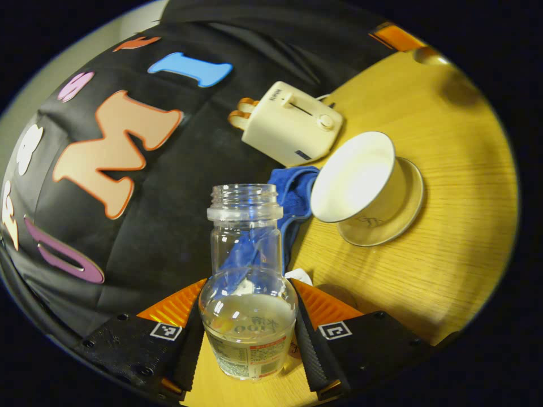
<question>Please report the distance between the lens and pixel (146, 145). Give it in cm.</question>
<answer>35.8 centimeters</answer>
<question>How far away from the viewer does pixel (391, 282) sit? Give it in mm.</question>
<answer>104 millimeters</answer>
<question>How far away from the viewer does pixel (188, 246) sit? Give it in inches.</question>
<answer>17.0 inches</answer>
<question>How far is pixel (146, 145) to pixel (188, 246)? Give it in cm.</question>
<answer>32.6 centimeters</answer>
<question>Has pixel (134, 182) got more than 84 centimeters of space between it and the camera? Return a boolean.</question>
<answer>false</answer>
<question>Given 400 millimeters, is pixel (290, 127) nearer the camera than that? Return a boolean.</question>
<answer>true</answer>
